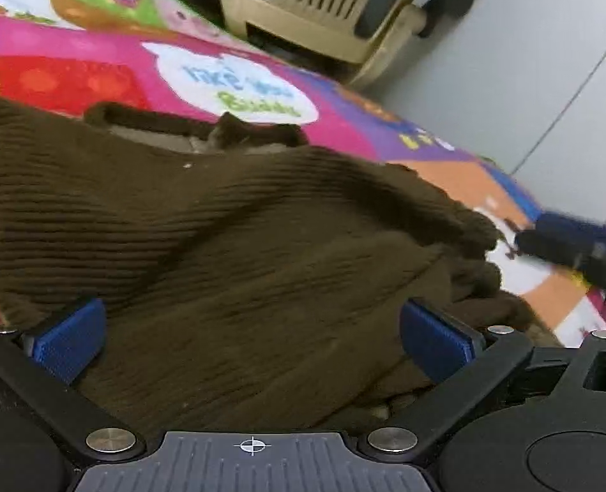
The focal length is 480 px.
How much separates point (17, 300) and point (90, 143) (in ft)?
0.230

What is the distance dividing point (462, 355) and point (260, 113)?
26.7 cm

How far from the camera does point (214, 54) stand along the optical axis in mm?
386

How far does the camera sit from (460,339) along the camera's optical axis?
10.8 cm

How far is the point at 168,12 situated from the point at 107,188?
1.928 ft

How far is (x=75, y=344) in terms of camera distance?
0.110 metres

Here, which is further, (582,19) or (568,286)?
(582,19)

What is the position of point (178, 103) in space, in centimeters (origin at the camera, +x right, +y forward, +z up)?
(-7.8, 28.5, 8.9)

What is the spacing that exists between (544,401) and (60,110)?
0.246 m

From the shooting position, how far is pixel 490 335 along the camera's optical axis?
0.335ft

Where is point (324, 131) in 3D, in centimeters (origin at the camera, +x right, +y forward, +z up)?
(1.8, 36.6, 8.8)

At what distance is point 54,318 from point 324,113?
32.4cm

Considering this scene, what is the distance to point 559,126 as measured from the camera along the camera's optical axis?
72.3 centimetres

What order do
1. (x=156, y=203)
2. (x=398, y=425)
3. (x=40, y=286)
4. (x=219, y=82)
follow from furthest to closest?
(x=219, y=82) > (x=156, y=203) > (x=40, y=286) > (x=398, y=425)

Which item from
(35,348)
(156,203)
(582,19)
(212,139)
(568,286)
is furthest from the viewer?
(582,19)

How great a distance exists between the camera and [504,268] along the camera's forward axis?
377 millimetres

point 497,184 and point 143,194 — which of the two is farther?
point 497,184

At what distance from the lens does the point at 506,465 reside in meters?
0.057

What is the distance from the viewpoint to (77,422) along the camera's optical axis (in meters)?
0.065

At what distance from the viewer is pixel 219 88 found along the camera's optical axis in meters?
0.327

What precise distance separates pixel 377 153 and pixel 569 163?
50.4 cm

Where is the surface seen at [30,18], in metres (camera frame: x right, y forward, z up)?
(-0.248, 0.352, 0.205)

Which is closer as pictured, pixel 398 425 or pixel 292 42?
pixel 398 425
